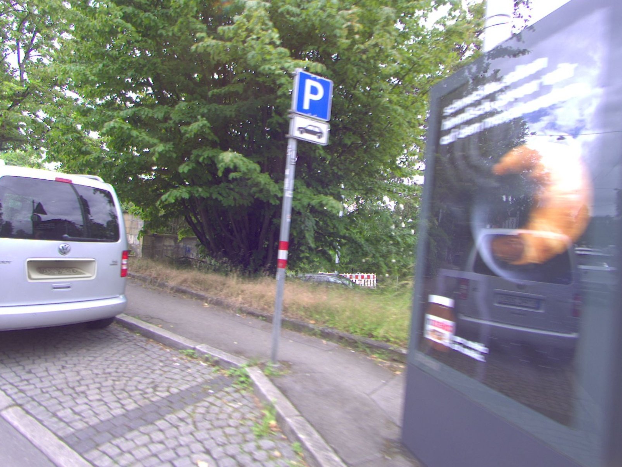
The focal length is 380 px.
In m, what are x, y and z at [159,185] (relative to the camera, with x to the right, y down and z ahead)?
(-3.74, -1.15, 9.35)

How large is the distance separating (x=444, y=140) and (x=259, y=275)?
615 centimetres

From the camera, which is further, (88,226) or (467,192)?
(88,226)

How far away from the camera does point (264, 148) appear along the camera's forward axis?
7939 millimetres

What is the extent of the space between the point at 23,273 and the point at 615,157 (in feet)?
14.5

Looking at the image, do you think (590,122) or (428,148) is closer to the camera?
(590,122)

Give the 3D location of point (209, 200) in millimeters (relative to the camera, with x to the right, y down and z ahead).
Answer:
(-2120, -652, 7894)

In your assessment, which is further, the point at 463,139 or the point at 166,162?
the point at 166,162

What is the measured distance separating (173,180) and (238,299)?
394 cm

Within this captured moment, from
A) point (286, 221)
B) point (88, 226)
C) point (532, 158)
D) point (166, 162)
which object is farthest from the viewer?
point (286, 221)

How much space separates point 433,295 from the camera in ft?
8.54

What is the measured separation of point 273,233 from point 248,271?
1.09 m

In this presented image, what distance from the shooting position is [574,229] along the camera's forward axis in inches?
68.7

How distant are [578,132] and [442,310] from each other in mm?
1222

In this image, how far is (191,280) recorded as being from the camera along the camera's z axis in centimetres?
694

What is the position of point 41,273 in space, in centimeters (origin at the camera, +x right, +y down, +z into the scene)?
(-264, 38, 363)

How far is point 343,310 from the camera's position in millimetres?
5352

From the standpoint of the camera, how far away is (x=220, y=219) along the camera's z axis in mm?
10529

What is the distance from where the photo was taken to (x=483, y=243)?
2.25 meters

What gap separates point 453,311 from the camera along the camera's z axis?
7.89 feet

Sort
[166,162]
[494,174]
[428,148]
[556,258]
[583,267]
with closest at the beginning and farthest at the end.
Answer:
[583,267] → [556,258] → [494,174] → [428,148] → [166,162]

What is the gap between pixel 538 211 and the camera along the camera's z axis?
74.4 inches

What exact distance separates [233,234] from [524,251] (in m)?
8.59
